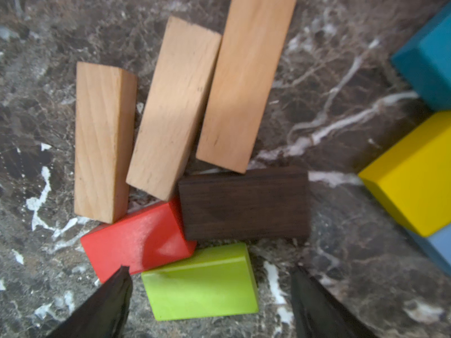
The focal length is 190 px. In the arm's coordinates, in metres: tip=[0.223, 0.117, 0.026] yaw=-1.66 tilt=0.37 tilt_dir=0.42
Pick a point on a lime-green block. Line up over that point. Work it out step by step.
Lime-green block: at (201, 284)
Where the gripper would land: (211, 274)
Gap right in the image ≈ -0.006 m
Gap up in the image ≈ -0.006 m
Image right, in the arm's axes = (cos(yaw), sin(yaw)) = (cos(-1.66), sin(-1.66)) = (-0.089, -0.996)
Image up, in the arm's axes = (-sin(yaw), cos(yaw)) = (0.996, -0.089)
Move = gap right * image right + gap up * image up = -0.006 * (-0.089, -0.996) + (-0.006) * (0.996, -0.089) = (-0.005, 0.007) m
Goal = tip + move = (0.223, 0.117) + (-0.005, 0.007) = (0.218, 0.124) m
Length of the move = sqrt((-0.005)^2 + 0.007^2) = 0.009 m
Lined up before the move (within 0.02 m)? 0.009 < 0.02, so yes
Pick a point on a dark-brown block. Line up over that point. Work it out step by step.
Dark-brown block: at (246, 203)
Where the gripper would land: (211, 274)
Gap right in the image ≈ 0.016 m
Gap up in the image ≈ 0.037 m
Image right, in the arm's axes = (cos(yaw), sin(yaw)) = (cos(-1.66), sin(-1.66)) = (-0.089, -0.996)
Image up, in the arm's axes = (-sin(yaw), cos(yaw)) = (0.996, -0.089)
Move = gap right * image right + gap up * image up = 0.016 * (-0.089, -0.996) + 0.037 * (0.996, -0.089) = (0.035, -0.019) m
Goal = tip + move = (0.223, 0.117) + (0.035, -0.019) = (0.258, 0.098) m
Length of the move = sqrt(0.035^2 + (-0.019)^2) = 0.040 m
Lined up before the move (within 0.02 m)? 0.040 >= 0.02, so no
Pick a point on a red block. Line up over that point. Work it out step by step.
Red block: at (137, 239)
Where the gripper would land: (211, 274)
Gap right in the image ≈ -0.040 m
Gap up in the image ≈ 0.014 m
Image right, in the arm's axes = (cos(yaw), sin(yaw)) = (cos(-1.66), sin(-1.66)) = (-0.089, -0.996)
Image up, in the arm's axes = (-sin(yaw), cos(yaw)) = (0.996, -0.089)
Move = gap right * image right + gap up * image up = -0.040 * (-0.089, -0.996) + 0.014 * (0.996, -0.089) = (0.018, 0.039) m
Goal = tip + move = (0.223, 0.117) + (0.018, 0.039) = (0.241, 0.156) m
Length of the move = sqrt(0.018^2 + 0.039^2) = 0.043 m
Lined up before the move (within 0.02 m)? 0.043 >= 0.02, so no
